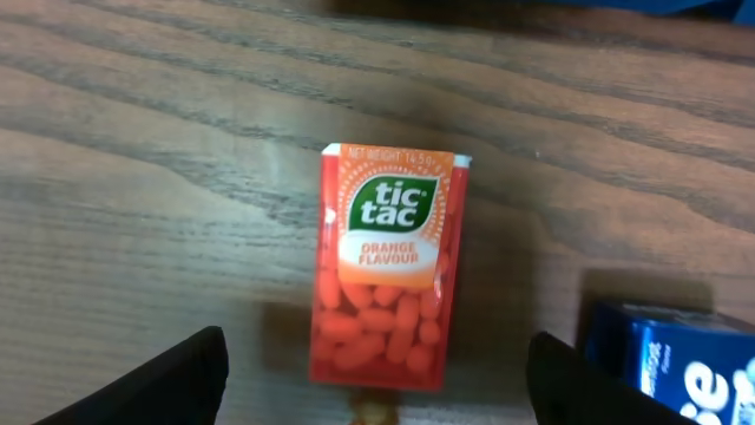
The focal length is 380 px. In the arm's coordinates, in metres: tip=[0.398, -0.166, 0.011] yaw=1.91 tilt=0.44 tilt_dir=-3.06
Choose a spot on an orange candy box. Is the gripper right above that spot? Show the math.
Orange candy box: pixel (383, 266)
Spot straight below the gripper: (369, 348)
Offset right in the picture ≈ 0.004 m
Offset up in the picture ≈ 0.022 m
Picture right, in the arm's axes = (cos(yaw), sin(yaw)) = (cos(1.91), sin(1.91)) = (-0.333, 0.943)
Picture up, in the arm's axes = (-sin(yaw), cos(yaw)) = (-0.943, -0.333)
Move = offset right × picture right + offset up × picture up = 0.004 × (-0.333, 0.943) + 0.022 × (-0.943, -0.333) = (-0.022, -0.004) m
New position = tip + move = (0.398, -0.166) + (-0.022, -0.004) = (0.376, -0.170) m
Length of the move = √((-0.022)² + (-0.004)²) = 0.022 m
Lined up (within 0.02 m)? 0.022 ≥ 0.02, so no
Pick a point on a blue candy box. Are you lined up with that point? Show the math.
Blue candy box: pixel (677, 361)
Spot straight below the gripper: (369, 348)
Offset right in the picture ≈ 0.076 m
Offset up in the picture ≈ 0.000 m
Picture right, in the arm's axes = (cos(yaw), sin(yaw)) = (cos(1.91), sin(1.91)) = (-0.333, 0.943)
Picture up, in the arm's axes = (-sin(yaw), cos(yaw)) = (-0.943, -0.333)
Move = offset right × picture right + offset up × picture up = 0.076 × (-0.333, 0.943) + 0.000 × (-0.943, -0.333) = (-0.025, 0.072) m
New position = tip + move = (0.398, -0.166) + (-0.025, 0.072) = (0.373, -0.094) m
Length of the move = √((-0.025)² + 0.072²) = 0.076 m
Lined up (within 0.02 m)? 0.076 ≥ 0.02, so no
